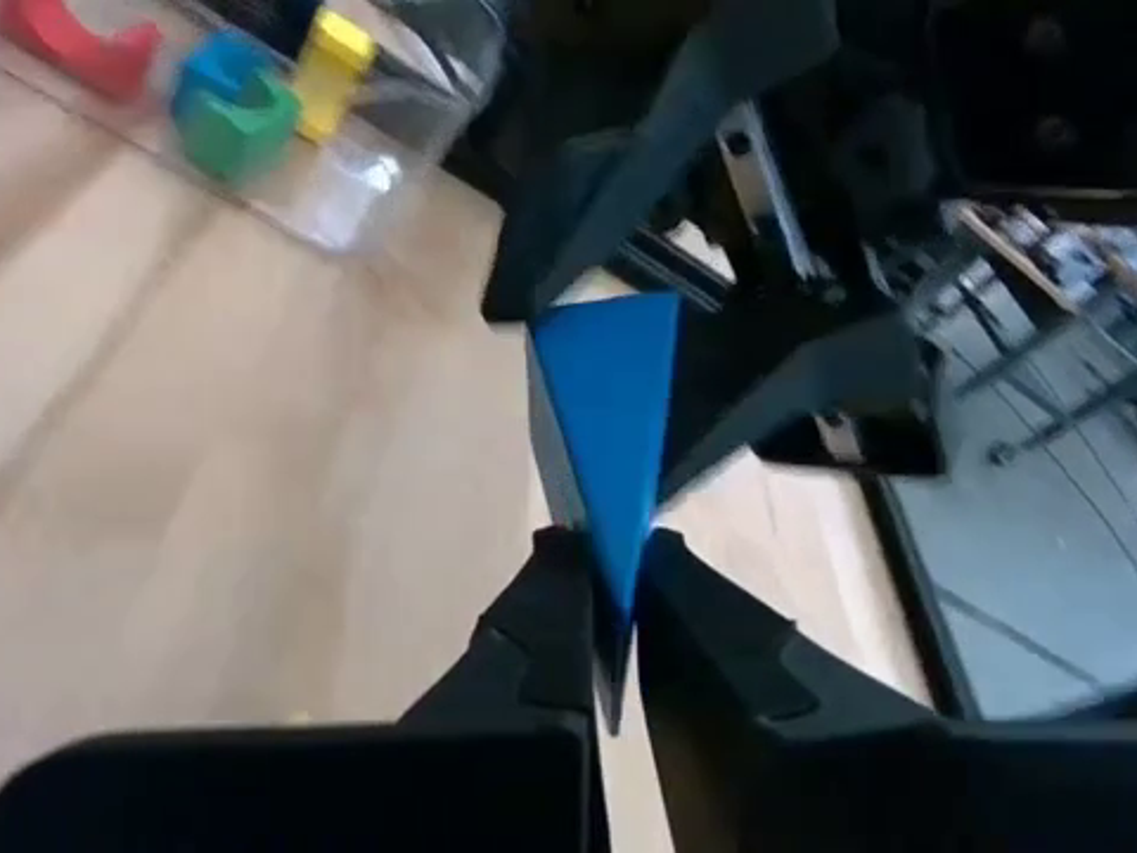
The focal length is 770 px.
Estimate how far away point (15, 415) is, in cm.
25.6
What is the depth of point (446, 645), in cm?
30.0
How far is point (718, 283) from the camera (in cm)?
62.2
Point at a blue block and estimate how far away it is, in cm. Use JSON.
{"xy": [600, 342], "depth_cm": 11.9}
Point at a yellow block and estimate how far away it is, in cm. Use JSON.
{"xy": [337, 50], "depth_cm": 41.0}
